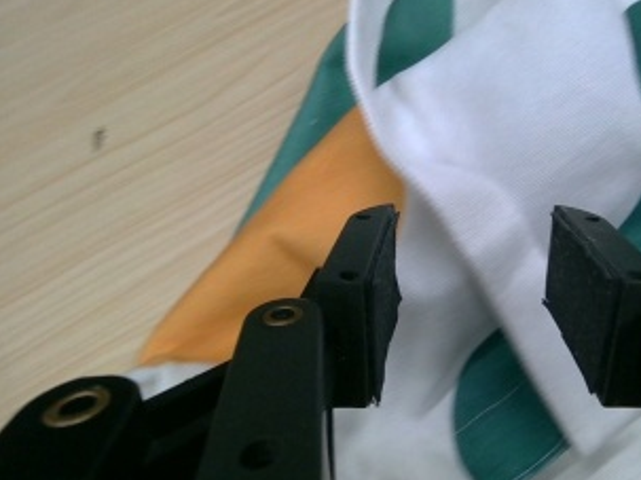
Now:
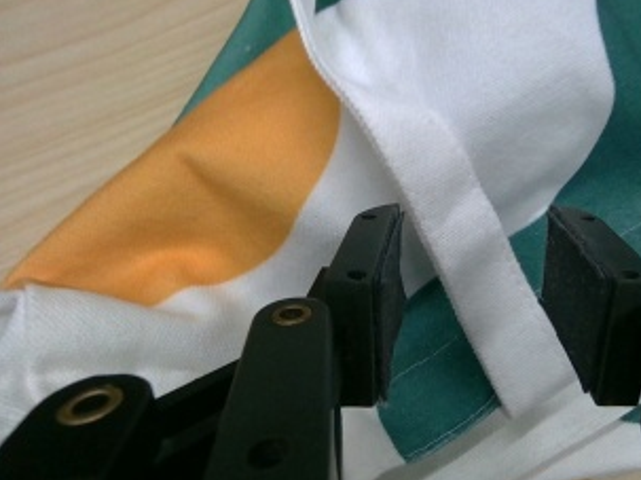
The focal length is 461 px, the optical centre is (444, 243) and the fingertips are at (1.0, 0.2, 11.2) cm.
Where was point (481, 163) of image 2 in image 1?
[537, 225]
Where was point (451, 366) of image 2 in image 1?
[521, 410]
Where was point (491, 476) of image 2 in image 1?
out of view
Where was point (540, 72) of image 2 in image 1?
[586, 136]
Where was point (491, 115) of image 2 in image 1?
[544, 180]
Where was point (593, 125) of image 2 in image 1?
out of view
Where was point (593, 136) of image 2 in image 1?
out of view
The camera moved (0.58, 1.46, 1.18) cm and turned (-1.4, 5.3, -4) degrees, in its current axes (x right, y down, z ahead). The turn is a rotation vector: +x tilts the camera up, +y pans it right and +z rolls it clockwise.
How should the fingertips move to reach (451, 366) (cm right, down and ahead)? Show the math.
Same point in image 1: (521, 410)
Lens distortion: small
With the camera's turn undone = (521, 410) rotated by (1.4, -5.3, 4) degrees = (466, 399)
Disparity in y = 399 - 366 = 33 px
Pixels from centre = 399 - 243 = 156 px
Depth = (focal length × move down - pixels from centre × move ahead) / disparity = (461 × 1.46 - 156 × 1.18) / 33 = (673.06 - 184.08) / 33 = 488.98 / 33 = 14.8 cm
Right of the camera = (x - centre x) × depth / focal length = (451 - 444) × 14.8 / 461 = 0.2 cm
Down from the camera = (y - centre y) × depth / focal length = (366 - 243) × 14.8 / 461 = 3.9 cm
From the fingertips = (right, down, depth) - fingertips = (0.2, 3.9, 14.8) - (1.0, 0.2, 11.2) = (-0.8, 3.7, 3.6) cm
Would closing now pinch that exact spot? no
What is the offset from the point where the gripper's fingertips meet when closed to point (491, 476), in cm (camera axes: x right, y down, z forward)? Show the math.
Same point in image 1: out of view, so can't triangulate
Estimated depth ≈ 14.1 cm
Right of the camera = (x - centre x) × depth / focal length = (491 - 444) × 14.1 / 461 = 1.4 cm
Down from the camera = (y - centre y) × depth / focal length = (476 - 243) × 14.1 / 461 = 7.1 cm
From the fingertips = (right, down, depth) - fingertips = (1.4, 7.1, 14.1) - (1.0, 0.2, 11.2) = (0.4, 6.9, 2.9) cm
Would closing now pinch that exact spot? no
